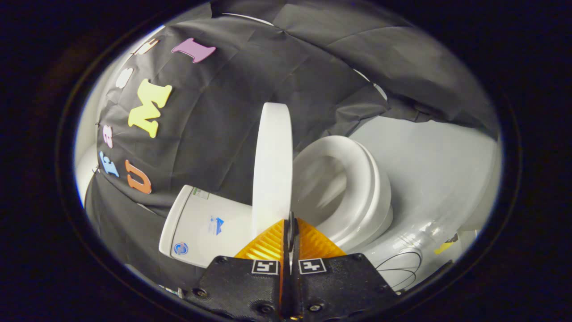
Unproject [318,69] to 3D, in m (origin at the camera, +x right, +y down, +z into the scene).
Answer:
(0.180, -0.677, 0.702)

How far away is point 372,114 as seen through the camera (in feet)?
2.767

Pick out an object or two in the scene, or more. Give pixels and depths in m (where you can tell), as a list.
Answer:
- pale floor (429, 161)
- raised toilet lid (271, 165)
- seat ring (357, 188)
- toilet tank (201, 223): 0.381 m

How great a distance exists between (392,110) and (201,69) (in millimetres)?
1238

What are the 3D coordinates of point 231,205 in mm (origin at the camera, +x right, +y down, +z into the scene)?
(-251, 205, 553)

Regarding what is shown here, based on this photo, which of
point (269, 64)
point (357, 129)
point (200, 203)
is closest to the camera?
point (200, 203)

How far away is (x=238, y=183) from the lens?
42.83 inches

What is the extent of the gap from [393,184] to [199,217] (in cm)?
80.9

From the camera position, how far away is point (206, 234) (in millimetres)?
357

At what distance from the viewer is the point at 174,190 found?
3.005 feet

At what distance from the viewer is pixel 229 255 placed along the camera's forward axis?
13.19 inches

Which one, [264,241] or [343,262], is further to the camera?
[264,241]

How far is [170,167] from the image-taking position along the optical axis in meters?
0.808

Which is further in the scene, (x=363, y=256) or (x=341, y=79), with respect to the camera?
(x=341, y=79)

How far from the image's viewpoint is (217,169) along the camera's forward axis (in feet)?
3.163

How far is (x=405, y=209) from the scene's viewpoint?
401 millimetres

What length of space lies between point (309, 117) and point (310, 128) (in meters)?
0.099

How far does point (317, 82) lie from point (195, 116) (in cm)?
81.3
